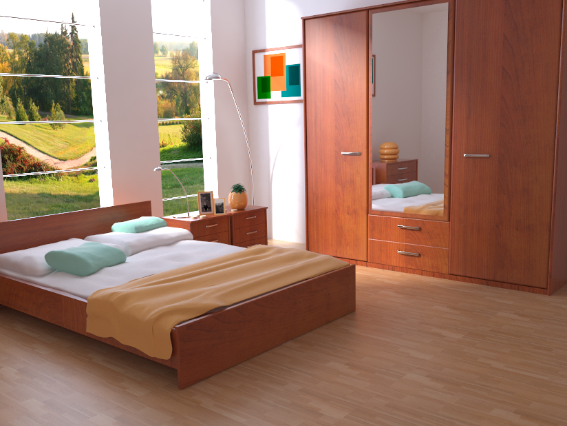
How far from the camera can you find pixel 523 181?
13.2 feet

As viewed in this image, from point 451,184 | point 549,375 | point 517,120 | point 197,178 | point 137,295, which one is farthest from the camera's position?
point 197,178

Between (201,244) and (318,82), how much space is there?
167cm

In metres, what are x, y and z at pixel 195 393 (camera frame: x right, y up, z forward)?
(-0.39, -0.80, 2.68)

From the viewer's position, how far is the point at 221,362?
289cm

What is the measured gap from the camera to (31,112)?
651 centimetres

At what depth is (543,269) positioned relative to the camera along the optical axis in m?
4.03

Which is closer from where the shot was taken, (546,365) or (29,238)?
(546,365)

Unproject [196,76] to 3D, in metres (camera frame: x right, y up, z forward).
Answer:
(-1.08, 1.68, 7.57)

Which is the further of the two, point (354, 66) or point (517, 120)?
point (354, 66)

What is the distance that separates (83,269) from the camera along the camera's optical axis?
3.54 metres

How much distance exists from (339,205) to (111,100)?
2021mm

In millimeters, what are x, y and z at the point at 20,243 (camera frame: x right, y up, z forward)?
(-1792, -209, 4127)

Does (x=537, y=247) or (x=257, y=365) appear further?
(x=537, y=247)

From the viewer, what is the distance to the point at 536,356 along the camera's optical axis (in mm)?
3025

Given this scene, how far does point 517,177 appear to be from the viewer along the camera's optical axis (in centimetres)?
406

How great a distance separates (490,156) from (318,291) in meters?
1.61

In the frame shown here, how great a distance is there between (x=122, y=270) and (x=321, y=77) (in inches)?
91.7

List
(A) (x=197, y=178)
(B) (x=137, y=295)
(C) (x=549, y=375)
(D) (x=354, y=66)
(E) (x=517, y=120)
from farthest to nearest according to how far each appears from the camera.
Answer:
(A) (x=197, y=178) > (D) (x=354, y=66) > (E) (x=517, y=120) > (B) (x=137, y=295) > (C) (x=549, y=375)

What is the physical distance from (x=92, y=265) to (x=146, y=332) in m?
0.94

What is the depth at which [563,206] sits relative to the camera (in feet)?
13.4

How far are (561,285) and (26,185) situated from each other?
528 cm

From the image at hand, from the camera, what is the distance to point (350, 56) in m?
4.76
